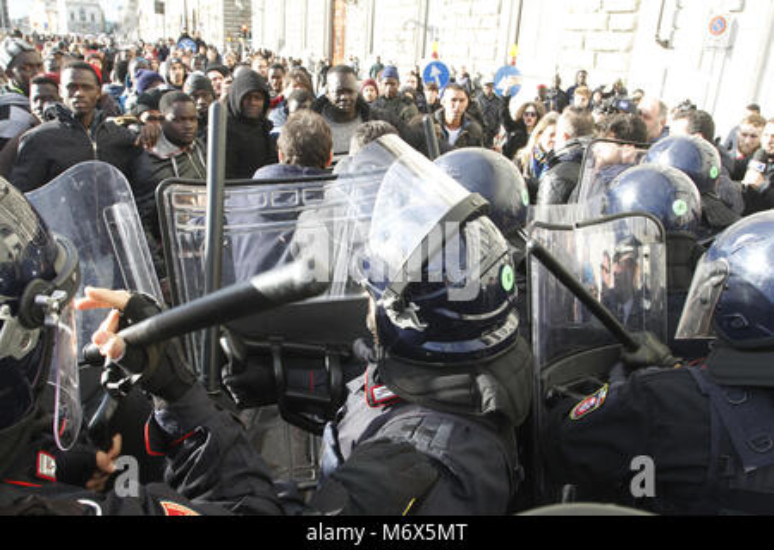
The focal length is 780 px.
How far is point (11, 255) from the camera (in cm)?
112.5
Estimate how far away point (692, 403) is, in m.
1.340
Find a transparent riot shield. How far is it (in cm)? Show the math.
Position in the image: (294, 325)
Opposite edges: (264, 181), (308, 483)
Size in the image = sqrt((308 - 264)^2 + (483 - 181)^2) = 305 px
Real size: about 65.6 cm
Depth = focal length * real size / size in the image = 780 * 65.6 / 305 = 167.8 cm
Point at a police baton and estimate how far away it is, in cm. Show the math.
Position in the image: (215, 239)
Opposite edges: (208, 391), (219, 102)
Size in the image = sqrt((219 - 208)^2 + (391 - 102)^2) = 289 px
Real size: about 51.9 cm
Depth = focal length * real size / size in the image = 780 * 51.9 / 289 = 140.1 cm
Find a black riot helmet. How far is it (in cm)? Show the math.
Position in the image: (436, 267)
Opposite edges: (394, 136), (468, 365)
Size in the image = sqrt((468 - 394)^2 + (365 - 136)^2) = 241 px
Real size: about 41.8 cm
Depth = focal length * real size / size in the image = 780 * 41.8 / 241 = 135.3 cm
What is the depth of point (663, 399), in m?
1.354
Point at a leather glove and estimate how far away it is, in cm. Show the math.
Position in the image: (155, 356)
Opposite edges: (129, 298), (176, 399)
Size in the image = sqrt((176 - 129)^2 + (399 - 298)^2) = 111 px
Real size: about 18.3 cm
Depth = focal length * real size / size in the image = 780 * 18.3 / 111 = 128.6 cm
